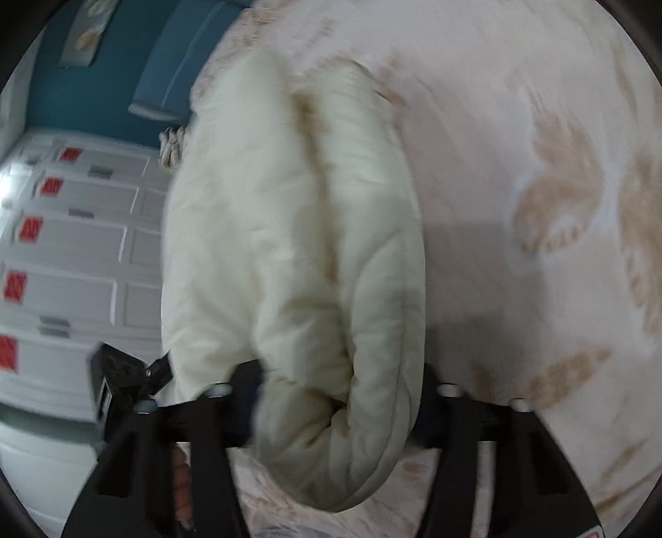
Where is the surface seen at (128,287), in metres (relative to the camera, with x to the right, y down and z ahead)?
(-1.190, 0.056, 1.154)

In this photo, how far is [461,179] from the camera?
0.10 meters

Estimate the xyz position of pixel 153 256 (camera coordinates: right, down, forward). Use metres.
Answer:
(-1.146, -0.137, 1.351)

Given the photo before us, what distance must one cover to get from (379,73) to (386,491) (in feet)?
0.97

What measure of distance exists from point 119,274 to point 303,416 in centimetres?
164.0

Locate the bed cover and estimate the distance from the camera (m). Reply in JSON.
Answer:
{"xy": [538, 166], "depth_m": 0.075}

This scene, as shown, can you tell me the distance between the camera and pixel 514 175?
0.08m

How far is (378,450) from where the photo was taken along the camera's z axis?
70 mm

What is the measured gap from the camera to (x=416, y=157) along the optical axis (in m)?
0.13

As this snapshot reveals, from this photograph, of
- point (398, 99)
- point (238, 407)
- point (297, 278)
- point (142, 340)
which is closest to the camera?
point (238, 407)

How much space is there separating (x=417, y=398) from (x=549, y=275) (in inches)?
2.67

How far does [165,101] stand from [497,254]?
6.603 feet

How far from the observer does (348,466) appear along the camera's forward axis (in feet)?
0.23

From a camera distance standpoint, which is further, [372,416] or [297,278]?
[297,278]

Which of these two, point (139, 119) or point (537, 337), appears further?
point (139, 119)

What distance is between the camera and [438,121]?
11.6cm

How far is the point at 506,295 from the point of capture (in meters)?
0.09

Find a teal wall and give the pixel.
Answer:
(104,83)

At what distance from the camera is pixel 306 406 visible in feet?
0.28
